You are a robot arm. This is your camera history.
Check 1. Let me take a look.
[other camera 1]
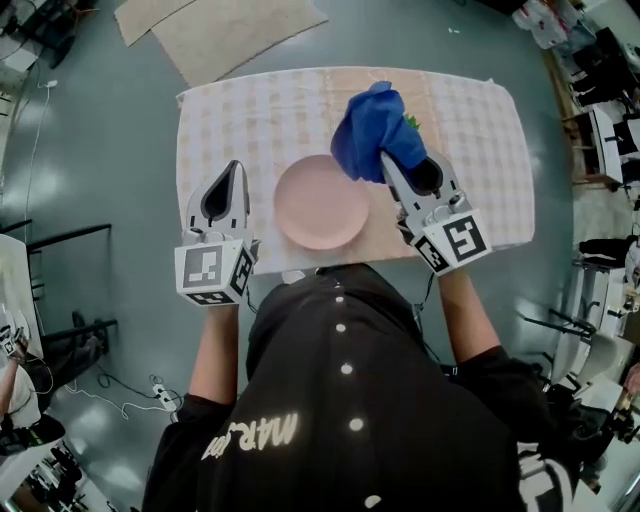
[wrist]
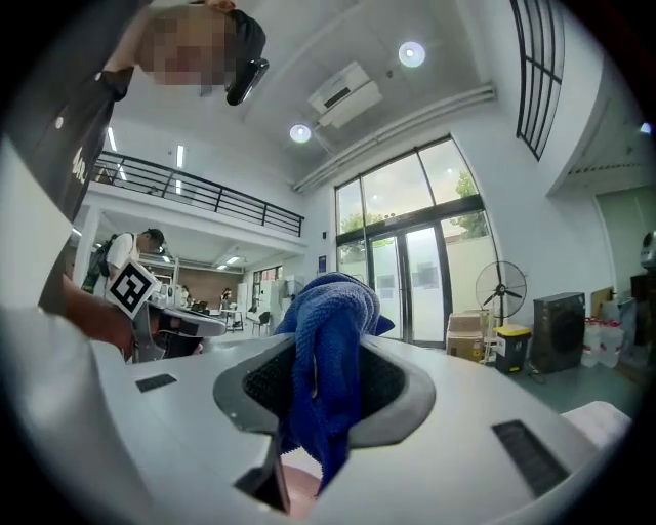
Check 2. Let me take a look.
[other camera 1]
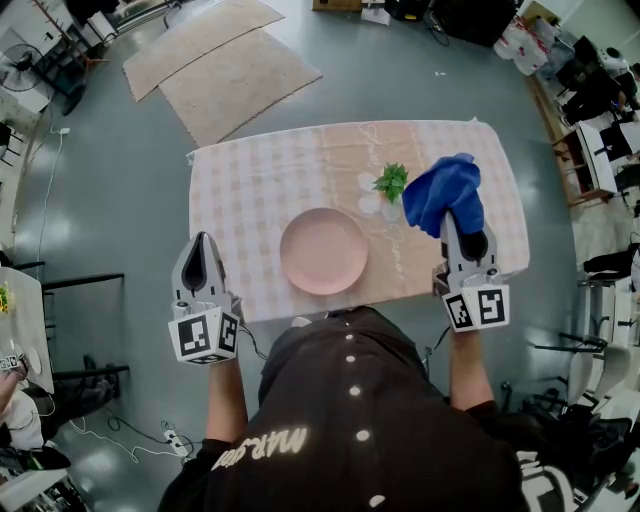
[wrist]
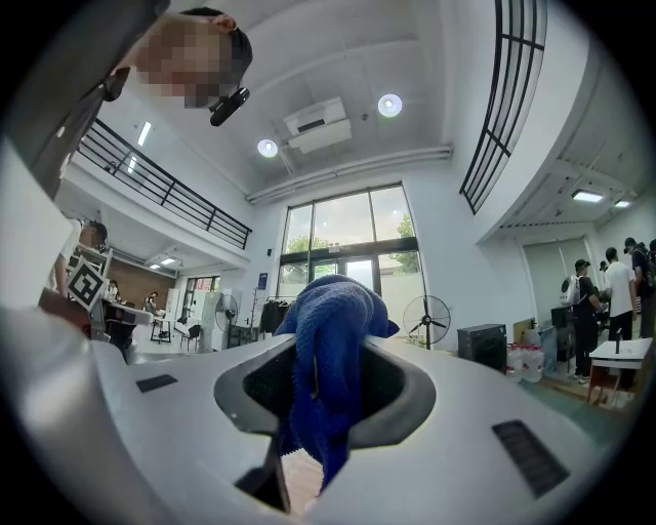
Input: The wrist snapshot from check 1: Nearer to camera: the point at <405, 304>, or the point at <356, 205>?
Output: The point at <405, 304>.
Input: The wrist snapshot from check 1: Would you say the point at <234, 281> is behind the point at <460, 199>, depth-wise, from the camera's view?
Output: Yes.
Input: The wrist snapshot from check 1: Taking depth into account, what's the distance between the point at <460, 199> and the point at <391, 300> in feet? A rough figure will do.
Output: 8 ft.
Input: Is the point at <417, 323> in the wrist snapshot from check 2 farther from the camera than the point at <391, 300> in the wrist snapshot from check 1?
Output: No.
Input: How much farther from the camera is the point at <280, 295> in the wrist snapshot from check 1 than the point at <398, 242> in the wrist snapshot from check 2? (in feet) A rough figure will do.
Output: 4 ft.
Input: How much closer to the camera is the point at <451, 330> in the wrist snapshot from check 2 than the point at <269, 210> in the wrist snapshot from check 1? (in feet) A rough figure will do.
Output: 6 ft.
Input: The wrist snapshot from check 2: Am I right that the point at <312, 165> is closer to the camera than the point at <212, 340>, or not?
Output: No.
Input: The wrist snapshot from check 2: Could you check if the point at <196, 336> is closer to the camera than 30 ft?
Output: Yes.
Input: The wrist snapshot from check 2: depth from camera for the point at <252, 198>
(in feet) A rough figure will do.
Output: 15 ft.
